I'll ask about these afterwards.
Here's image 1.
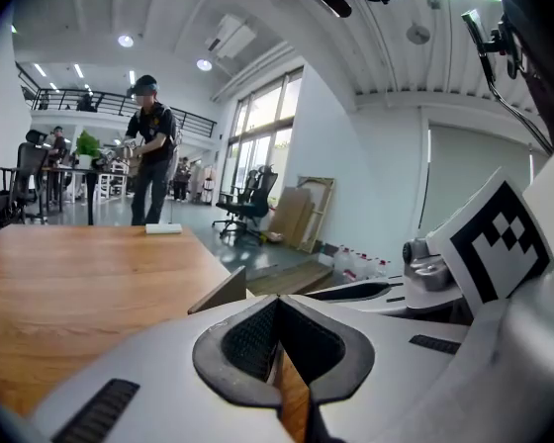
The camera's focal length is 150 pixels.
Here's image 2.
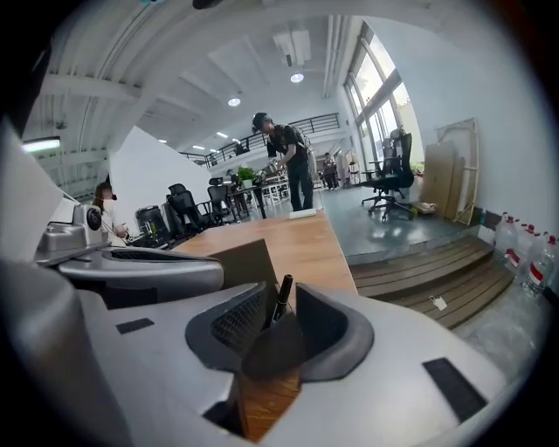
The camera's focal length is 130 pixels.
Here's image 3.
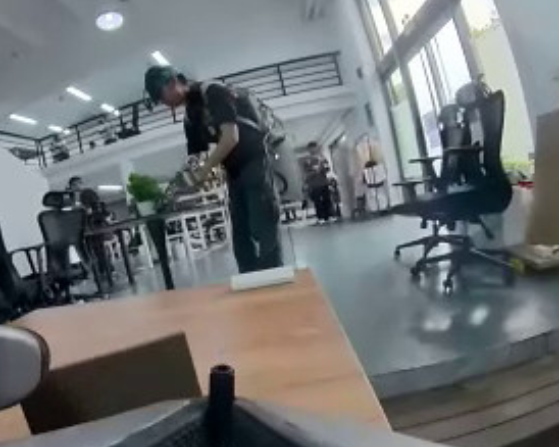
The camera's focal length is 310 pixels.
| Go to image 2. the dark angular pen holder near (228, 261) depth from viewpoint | 0.5 ft |
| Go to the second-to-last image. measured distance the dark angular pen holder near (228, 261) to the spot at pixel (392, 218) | 6.6 ft |
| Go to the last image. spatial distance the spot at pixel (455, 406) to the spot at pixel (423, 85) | 13.7 ft |
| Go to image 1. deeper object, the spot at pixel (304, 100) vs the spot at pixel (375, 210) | the spot at pixel (304, 100) |
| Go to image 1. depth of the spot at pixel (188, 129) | 15.2 ft |
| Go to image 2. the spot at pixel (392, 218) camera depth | 4.7 ft |
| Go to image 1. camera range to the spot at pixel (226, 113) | 15.8 ft |
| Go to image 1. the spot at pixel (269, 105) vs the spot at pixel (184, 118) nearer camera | the spot at pixel (269, 105) |
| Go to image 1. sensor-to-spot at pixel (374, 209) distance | 5.9 ft |
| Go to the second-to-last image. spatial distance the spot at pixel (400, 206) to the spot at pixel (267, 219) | 5.9 ft |
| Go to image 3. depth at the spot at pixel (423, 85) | 13.0 ft |
